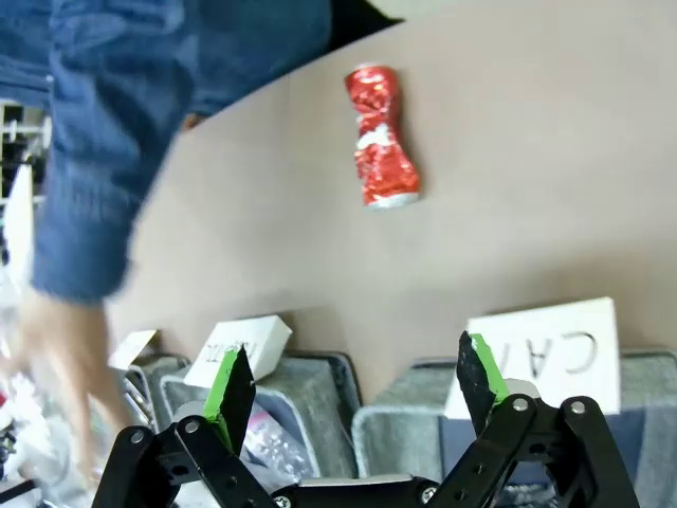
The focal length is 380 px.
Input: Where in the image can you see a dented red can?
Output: 380,149
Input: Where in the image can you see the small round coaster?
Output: No small round coaster in view
